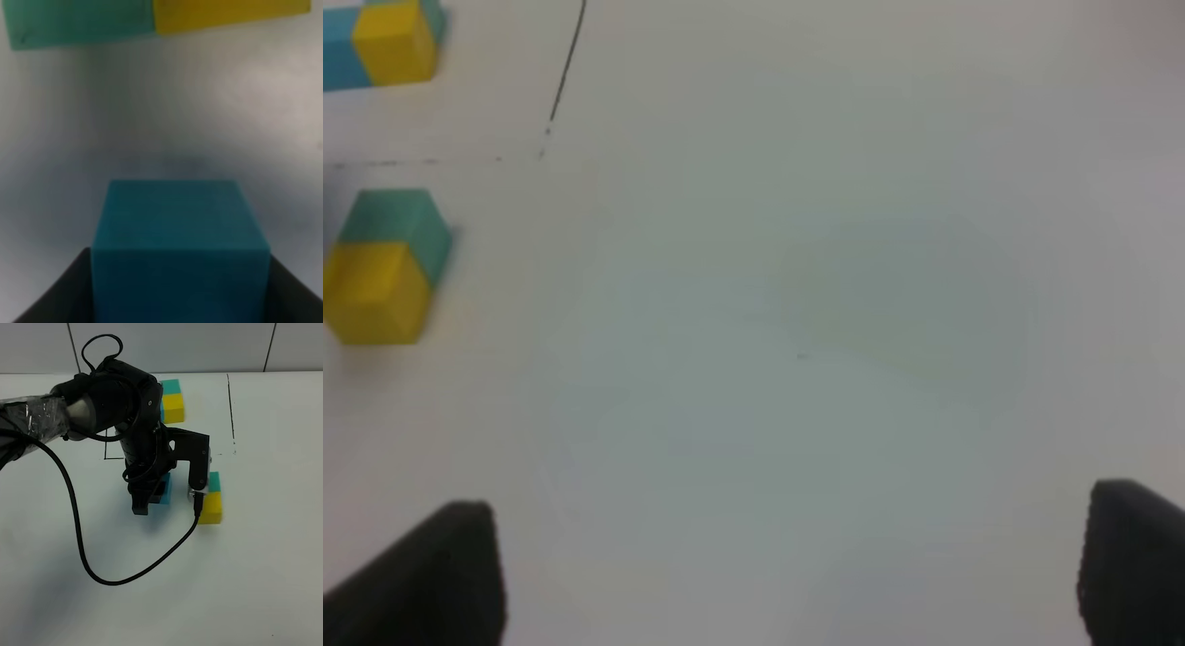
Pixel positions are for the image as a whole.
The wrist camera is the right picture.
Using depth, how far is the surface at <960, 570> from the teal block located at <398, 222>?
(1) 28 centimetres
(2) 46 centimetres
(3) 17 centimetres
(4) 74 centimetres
(1) 28 centimetres
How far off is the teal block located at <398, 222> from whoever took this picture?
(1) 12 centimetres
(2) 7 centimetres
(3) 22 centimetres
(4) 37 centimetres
(4) 37 centimetres
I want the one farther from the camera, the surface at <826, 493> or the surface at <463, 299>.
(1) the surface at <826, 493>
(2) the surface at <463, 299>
(2) the surface at <463, 299>
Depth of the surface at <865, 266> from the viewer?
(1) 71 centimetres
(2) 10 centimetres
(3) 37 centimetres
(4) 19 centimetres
(3) 37 centimetres
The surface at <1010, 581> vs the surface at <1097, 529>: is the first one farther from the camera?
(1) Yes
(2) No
(1) Yes
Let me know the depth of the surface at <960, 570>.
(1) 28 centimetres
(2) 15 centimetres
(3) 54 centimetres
(1) 28 centimetres
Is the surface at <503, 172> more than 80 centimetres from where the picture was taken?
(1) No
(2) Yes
(1) No
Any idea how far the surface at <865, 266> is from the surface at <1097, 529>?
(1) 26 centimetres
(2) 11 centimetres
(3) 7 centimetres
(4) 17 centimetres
(1) 26 centimetres
